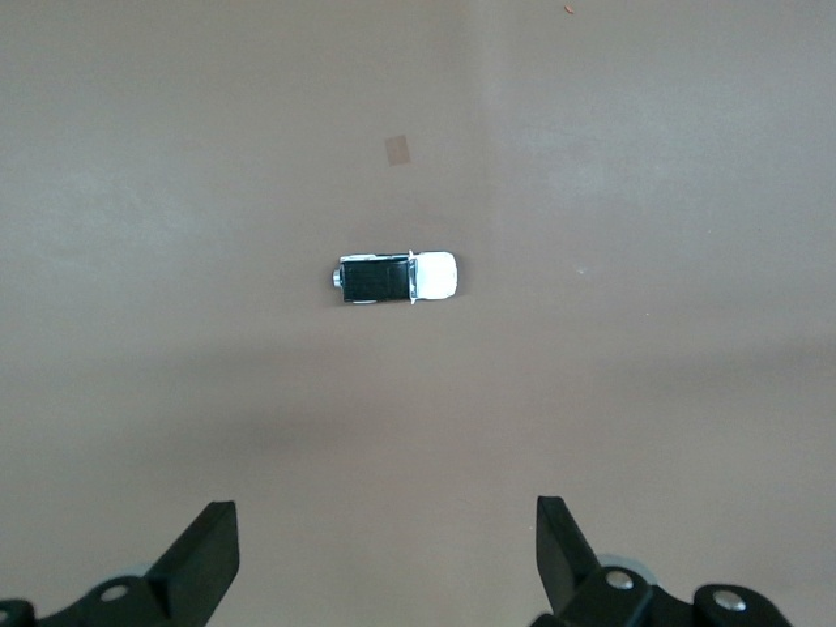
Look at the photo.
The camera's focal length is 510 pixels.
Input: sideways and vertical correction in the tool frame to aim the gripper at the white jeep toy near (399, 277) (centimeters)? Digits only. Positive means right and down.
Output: (-1.5, -7.3)
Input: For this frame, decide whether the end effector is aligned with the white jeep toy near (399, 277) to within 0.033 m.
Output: no
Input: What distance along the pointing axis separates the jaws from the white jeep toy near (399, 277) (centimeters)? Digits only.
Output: 38.8
